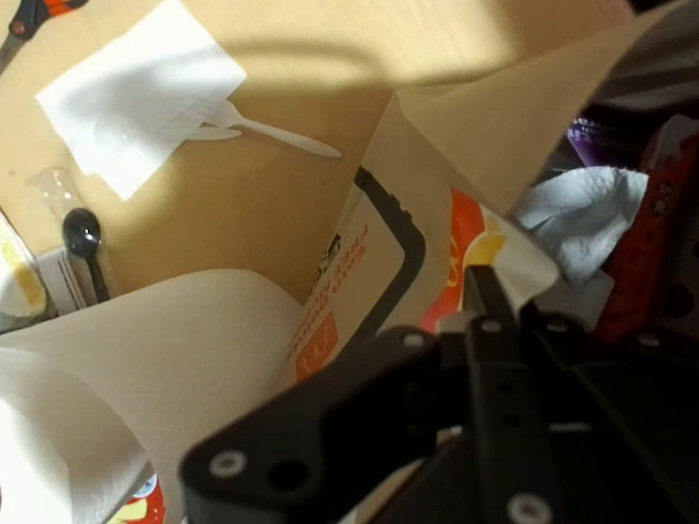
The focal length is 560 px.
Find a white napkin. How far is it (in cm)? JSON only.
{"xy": [141, 91], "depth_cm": 51.8}
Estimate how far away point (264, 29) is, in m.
0.501
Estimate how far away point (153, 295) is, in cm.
38.9
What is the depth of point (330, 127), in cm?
50.6
